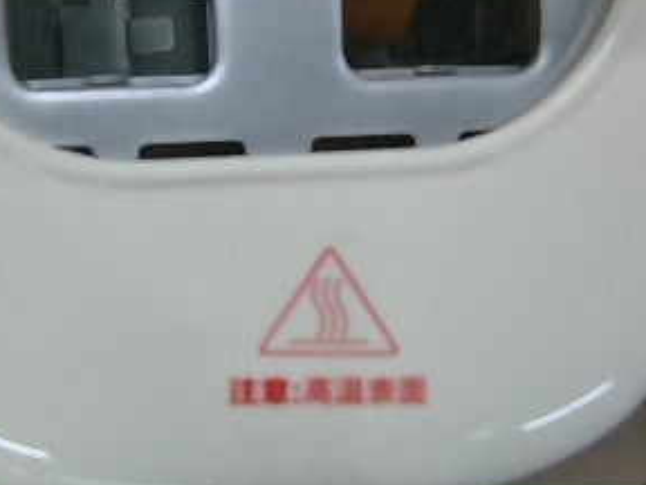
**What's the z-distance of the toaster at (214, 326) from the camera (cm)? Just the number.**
13.0

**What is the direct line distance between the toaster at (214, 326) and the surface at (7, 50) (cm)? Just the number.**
4.3

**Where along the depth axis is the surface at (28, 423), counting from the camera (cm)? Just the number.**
12.9

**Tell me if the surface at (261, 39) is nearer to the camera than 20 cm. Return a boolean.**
True

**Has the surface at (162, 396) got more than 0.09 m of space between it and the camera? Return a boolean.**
True

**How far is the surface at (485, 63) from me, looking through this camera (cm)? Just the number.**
14.6

